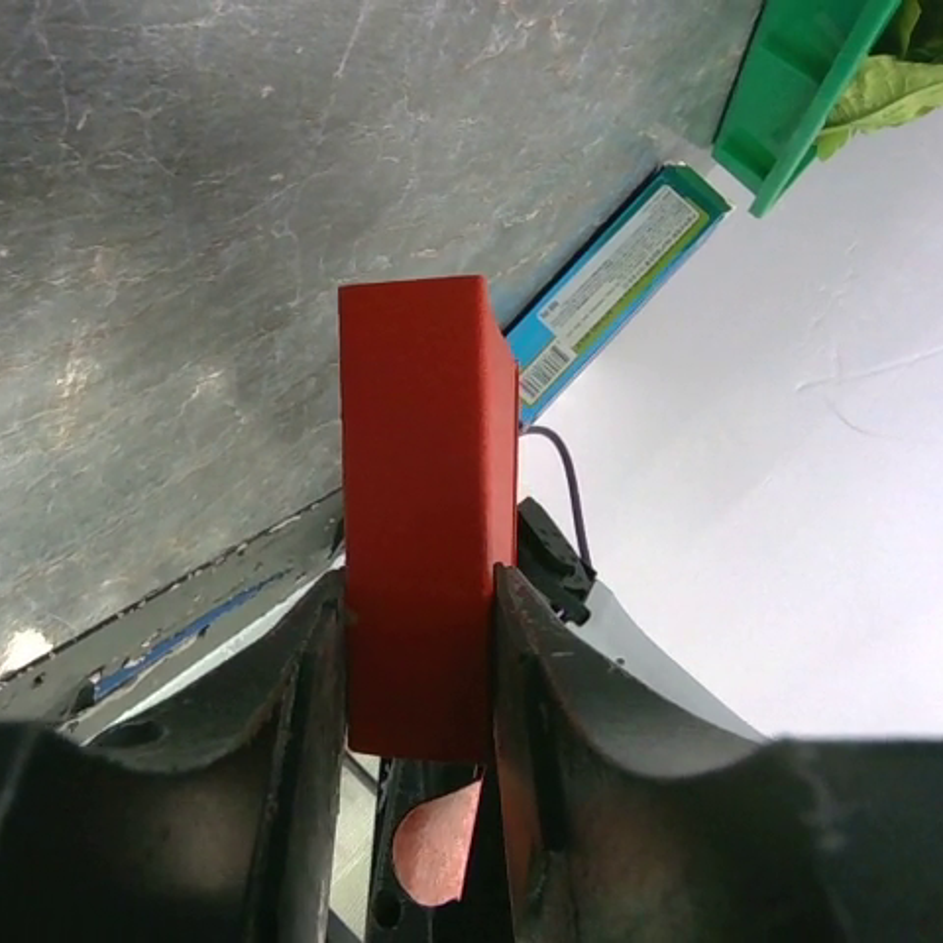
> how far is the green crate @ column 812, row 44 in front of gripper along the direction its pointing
about 337 millimetres
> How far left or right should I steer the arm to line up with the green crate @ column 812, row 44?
201 millimetres to the right
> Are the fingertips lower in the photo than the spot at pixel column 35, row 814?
no
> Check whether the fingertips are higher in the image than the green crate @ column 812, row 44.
no
